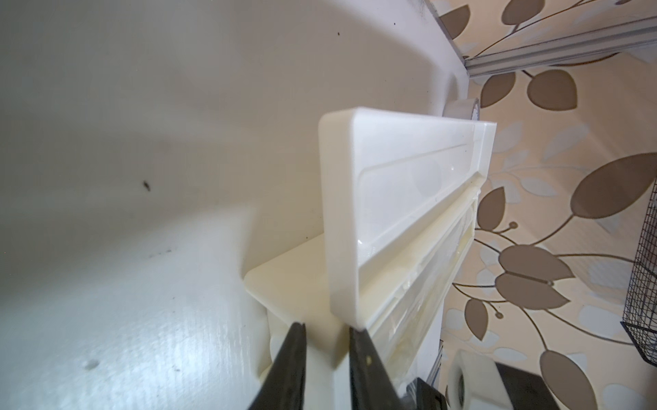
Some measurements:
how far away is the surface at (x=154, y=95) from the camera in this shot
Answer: 9.5 centimetres
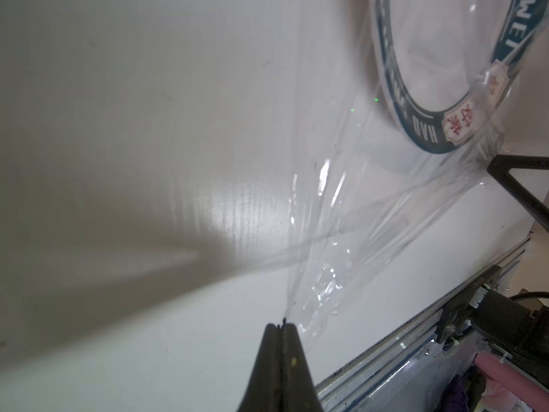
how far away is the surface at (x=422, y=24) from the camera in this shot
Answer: 11.7 centimetres
